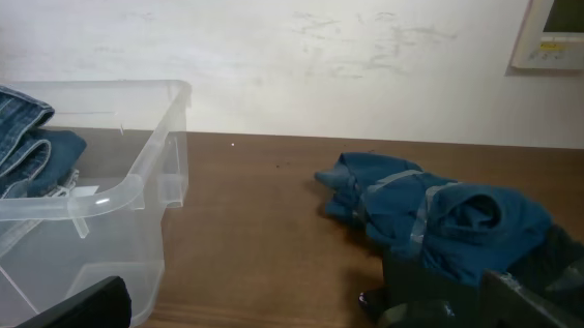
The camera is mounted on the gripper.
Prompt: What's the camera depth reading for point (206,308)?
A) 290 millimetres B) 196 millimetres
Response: A) 290 millimetres

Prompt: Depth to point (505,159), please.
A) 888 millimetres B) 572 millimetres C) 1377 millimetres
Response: B) 572 millimetres

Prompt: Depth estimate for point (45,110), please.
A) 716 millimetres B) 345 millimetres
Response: B) 345 millimetres

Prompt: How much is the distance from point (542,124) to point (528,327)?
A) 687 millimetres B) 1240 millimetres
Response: A) 687 millimetres

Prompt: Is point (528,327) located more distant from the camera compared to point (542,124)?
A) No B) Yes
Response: A) No

